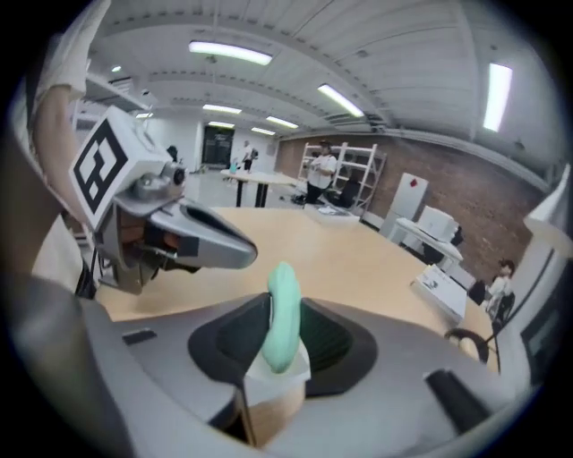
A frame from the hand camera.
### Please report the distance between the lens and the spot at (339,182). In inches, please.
168.0 inches.

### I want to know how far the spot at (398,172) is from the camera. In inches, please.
105.8 inches.

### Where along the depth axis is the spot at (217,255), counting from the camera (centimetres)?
11.8 centimetres.

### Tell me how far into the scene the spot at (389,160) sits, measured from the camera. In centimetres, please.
286.5 centimetres.

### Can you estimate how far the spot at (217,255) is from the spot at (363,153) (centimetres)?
433.2 centimetres.

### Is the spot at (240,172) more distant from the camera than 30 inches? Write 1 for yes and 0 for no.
1

